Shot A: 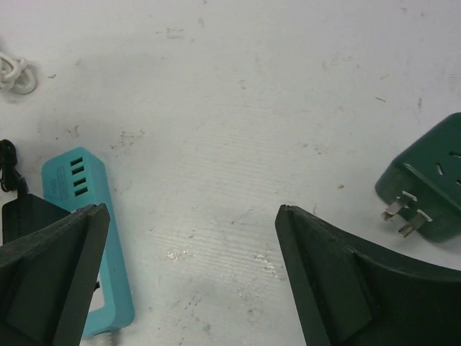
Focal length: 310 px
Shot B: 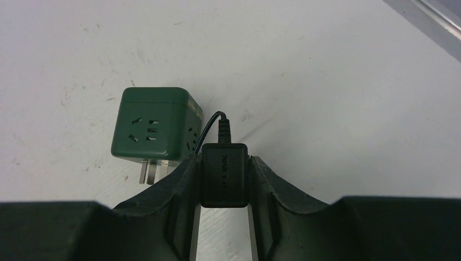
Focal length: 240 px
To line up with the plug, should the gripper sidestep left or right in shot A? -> right
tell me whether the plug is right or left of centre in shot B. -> left
